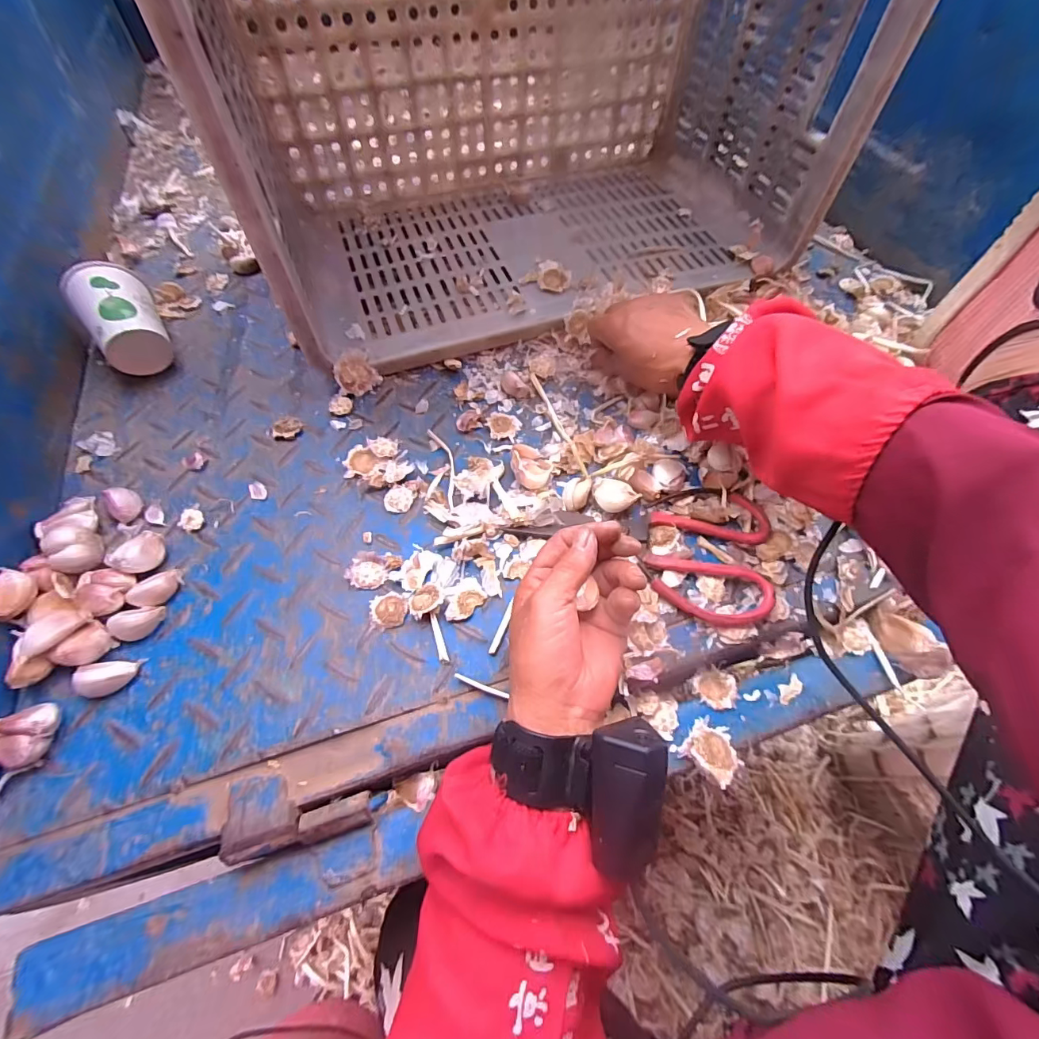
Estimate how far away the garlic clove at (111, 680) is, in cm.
30.1
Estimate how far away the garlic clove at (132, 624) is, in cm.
32.2
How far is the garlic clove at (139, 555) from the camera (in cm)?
34.0
